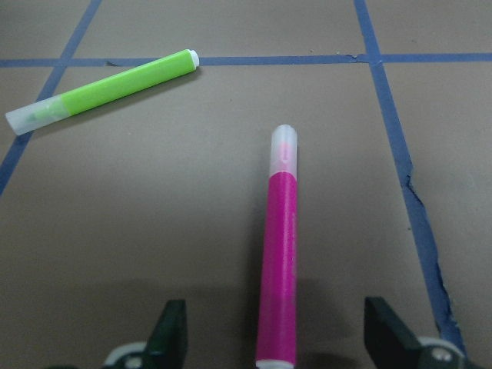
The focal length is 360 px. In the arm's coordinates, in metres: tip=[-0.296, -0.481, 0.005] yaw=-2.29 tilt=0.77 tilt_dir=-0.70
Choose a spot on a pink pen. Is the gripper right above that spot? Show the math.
Pink pen: pixel (275, 345)
Spot straight below the gripper: (273, 313)
Error right in the picture ~ 0.000 m
Error up in the picture ~ -0.016 m
Picture right, in the arm's axes = (cos(yaw), sin(yaw)) = (cos(-2.29), sin(-2.29)) = (-0.659, -0.752)
Picture up, in the arm's axes = (-sin(yaw), cos(yaw)) = (0.752, -0.659)
Move = error right * picture right + error up * picture up = 0.000 * (-0.659, -0.752) + (-0.016) * (0.752, -0.659) = (-0.012, 0.011) m
Target = tip + move = (-0.296, -0.481) + (-0.012, 0.011) = (-0.308, -0.470) m
Length of the move = sqrt((-0.012)**2 + 0.011**2) = 0.016 m
Lined up (within 0.02 m)? 0.016 < 0.02, so yes
